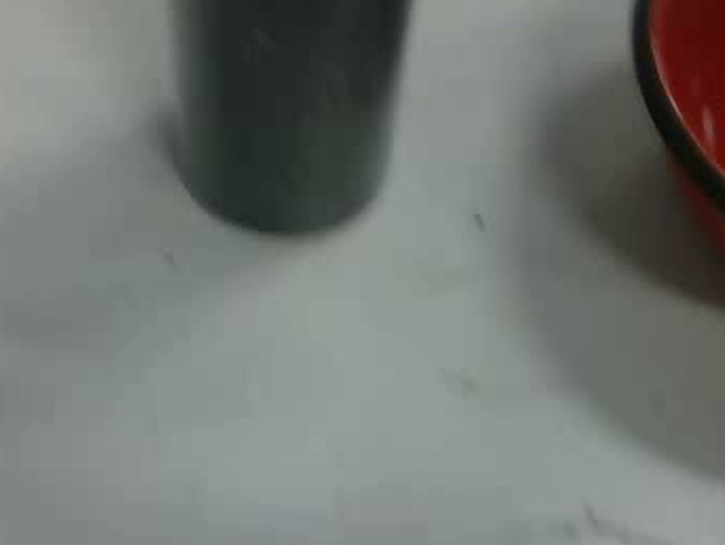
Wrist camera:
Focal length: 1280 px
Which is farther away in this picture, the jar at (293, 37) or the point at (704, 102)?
the point at (704, 102)
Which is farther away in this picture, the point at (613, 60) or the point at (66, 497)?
the point at (613, 60)
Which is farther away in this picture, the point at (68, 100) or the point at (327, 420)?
the point at (68, 100)
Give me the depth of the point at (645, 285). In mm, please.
375 mm
